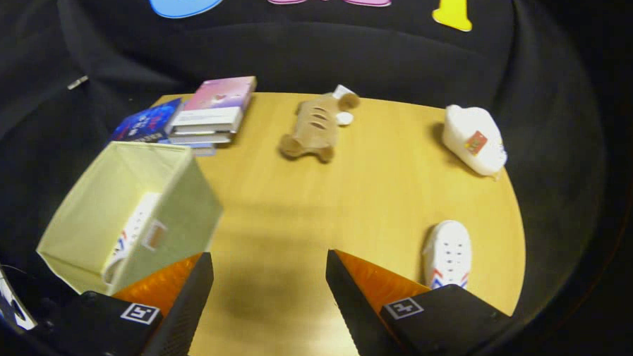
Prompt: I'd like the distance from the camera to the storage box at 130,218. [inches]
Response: 14.0

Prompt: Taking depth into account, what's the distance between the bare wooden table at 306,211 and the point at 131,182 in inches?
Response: 14.0

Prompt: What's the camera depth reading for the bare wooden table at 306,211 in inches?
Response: 16.3

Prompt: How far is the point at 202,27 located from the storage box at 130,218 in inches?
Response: 27.5

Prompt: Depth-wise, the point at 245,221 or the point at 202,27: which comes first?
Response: point at 245,221

